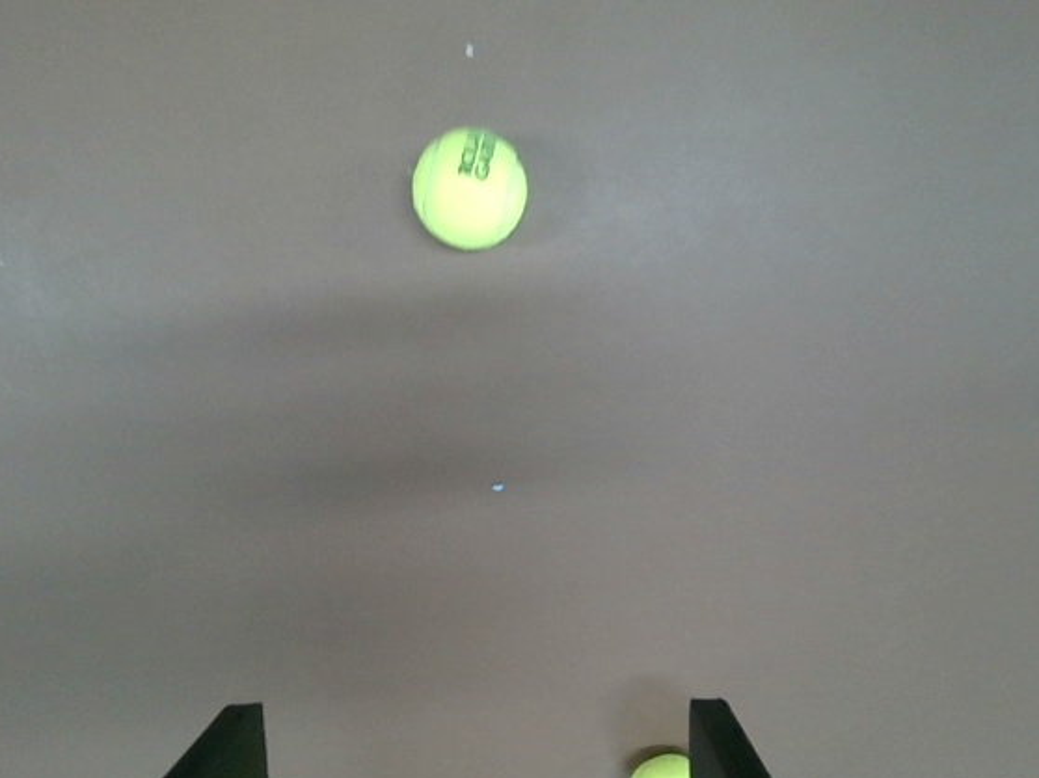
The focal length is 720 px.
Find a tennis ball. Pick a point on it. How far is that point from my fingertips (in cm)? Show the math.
Where the fingertips would meet: pixel (478, 711), depth ≈ 16.4 cm
Tennis ball: pixel (470, 175), depth ≈ 40.0 cm
Forward = object depth - fingertip depth = 40.0 - 16.4 = 23.6 cm
Right of the fingertips ≈ -2.0 cm
Down from the fingertips ≈ -21.2 cm
Straight-line distance = √(forward² + right² + down²) = √(23.6² + (-2.0)² + (-21.2)²) = 31.8 cm
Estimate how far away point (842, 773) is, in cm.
57.3
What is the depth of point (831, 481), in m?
0.509
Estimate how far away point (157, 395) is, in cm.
50.0
